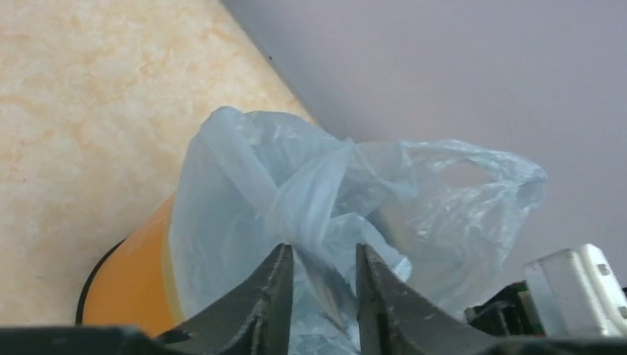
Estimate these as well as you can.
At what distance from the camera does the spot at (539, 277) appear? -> about 7.6 inches
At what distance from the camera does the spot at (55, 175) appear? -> about 19.7 inches
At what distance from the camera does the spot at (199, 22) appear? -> about 29.6 inches
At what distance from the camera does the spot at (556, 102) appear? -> about 25.9 inches
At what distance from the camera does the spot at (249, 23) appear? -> about 34.3 inches
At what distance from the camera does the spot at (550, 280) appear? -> about 7.4 inches
